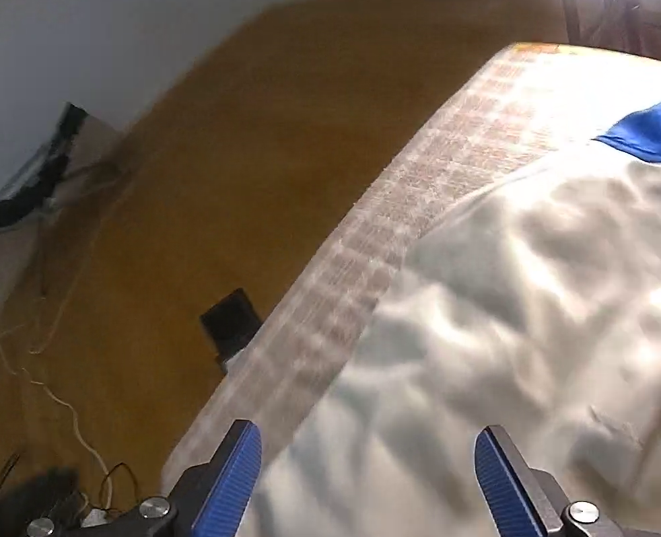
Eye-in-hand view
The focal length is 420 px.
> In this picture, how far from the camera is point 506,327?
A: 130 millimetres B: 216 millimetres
B
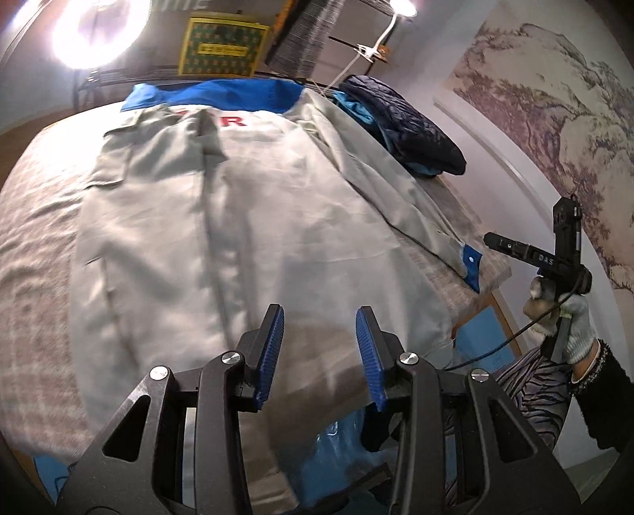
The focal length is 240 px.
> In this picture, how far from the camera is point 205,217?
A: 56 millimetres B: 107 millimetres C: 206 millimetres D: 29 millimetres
C
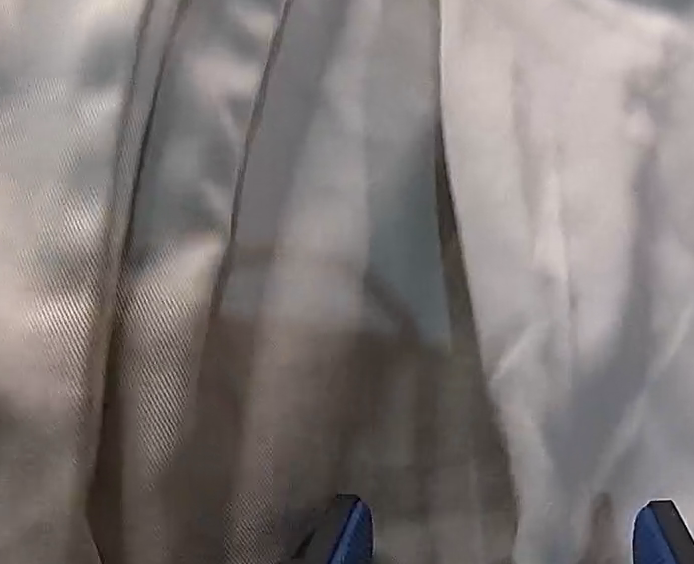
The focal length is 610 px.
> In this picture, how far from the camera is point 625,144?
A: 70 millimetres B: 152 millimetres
B
